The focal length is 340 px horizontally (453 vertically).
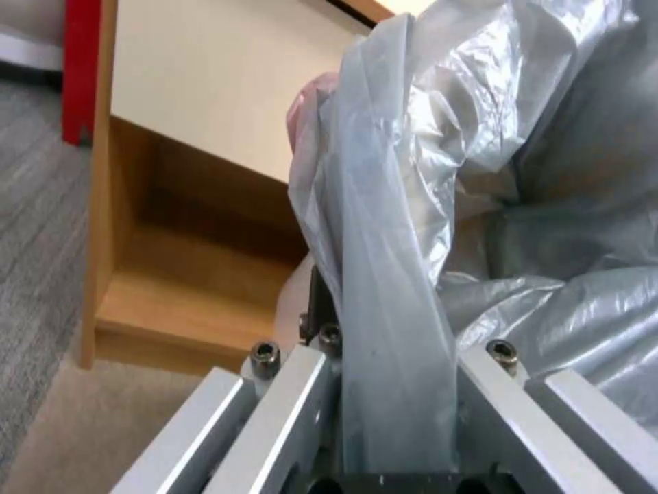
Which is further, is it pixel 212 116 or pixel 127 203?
pixel 127 203

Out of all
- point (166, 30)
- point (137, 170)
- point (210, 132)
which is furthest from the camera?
point (137, 170)

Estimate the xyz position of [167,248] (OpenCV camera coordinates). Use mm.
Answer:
(-269, 1, 555)

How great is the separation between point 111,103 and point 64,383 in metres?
0.28

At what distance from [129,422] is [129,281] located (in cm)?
14.5

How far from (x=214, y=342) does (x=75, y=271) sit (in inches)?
10.34

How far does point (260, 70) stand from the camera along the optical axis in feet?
1.05

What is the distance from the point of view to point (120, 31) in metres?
0.28

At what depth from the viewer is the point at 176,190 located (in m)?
0.67

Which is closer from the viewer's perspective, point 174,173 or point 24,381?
point 24,381

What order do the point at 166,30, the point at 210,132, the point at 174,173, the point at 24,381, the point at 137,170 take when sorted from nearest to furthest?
the point at 166,30
the point at 210,132
the point at 24,381
the point at 137,170
the point at 174,173

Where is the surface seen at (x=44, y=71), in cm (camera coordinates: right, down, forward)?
(-77.2, -35.7, 90.0)

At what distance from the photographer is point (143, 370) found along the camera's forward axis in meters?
0.47

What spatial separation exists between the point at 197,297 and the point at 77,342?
161mm

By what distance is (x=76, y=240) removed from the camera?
0.58 m

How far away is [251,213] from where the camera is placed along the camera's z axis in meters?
0.73

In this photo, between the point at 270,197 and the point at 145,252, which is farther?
the point at 270,197

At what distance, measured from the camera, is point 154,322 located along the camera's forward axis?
449 millimetres

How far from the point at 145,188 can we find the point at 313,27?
407mm

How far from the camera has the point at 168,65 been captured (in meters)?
0.30

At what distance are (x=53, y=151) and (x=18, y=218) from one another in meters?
0.20

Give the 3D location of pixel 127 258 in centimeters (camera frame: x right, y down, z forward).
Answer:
(-30.4, 1.3, 50.1)

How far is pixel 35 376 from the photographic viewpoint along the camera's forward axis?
41.0cm
